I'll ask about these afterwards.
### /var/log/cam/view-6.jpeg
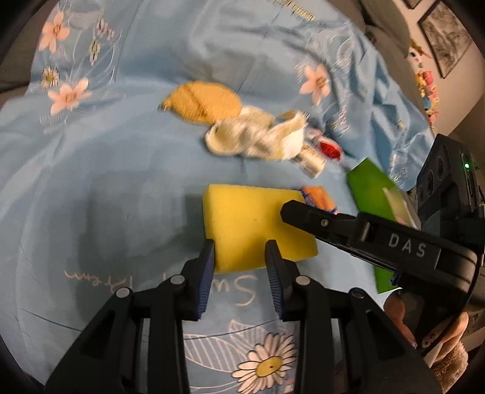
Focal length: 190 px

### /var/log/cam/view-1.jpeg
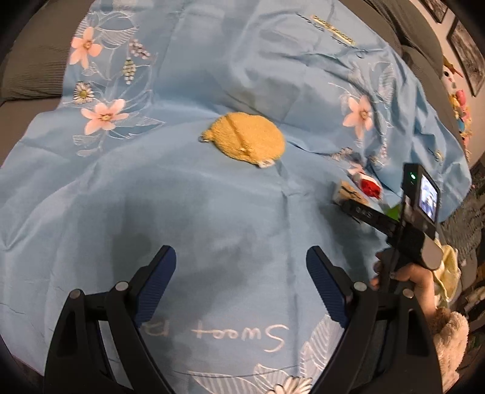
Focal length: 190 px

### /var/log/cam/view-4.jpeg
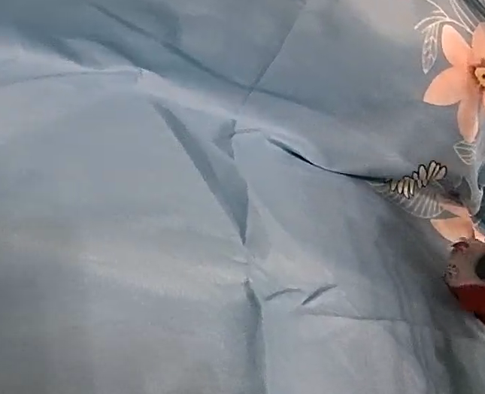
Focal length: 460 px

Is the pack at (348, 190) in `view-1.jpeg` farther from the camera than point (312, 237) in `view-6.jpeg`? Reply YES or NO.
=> YES
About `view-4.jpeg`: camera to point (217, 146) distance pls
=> about 0.305 meters
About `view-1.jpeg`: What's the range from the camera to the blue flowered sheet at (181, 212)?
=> about 0.194 meters
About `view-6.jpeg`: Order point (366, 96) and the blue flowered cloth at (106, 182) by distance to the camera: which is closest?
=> the blue flowered cloth at (106, 182)
